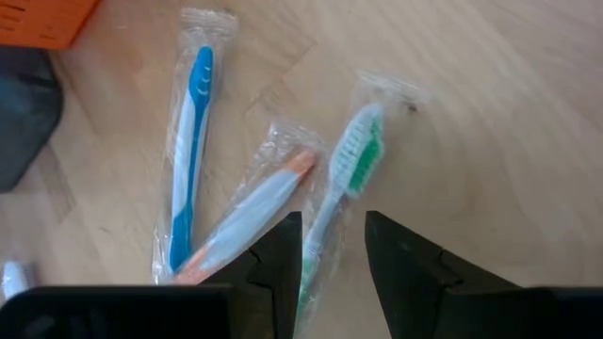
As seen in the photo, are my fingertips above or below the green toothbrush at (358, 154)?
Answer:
Below
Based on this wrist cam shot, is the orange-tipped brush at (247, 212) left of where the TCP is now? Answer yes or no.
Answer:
Yes
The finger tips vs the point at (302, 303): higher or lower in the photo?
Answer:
Higher
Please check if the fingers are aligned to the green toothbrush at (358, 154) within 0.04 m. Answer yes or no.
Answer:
Yes
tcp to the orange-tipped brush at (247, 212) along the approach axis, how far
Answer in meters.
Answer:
~0.026 m
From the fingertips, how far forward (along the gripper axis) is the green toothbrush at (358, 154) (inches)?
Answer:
~0.4 in
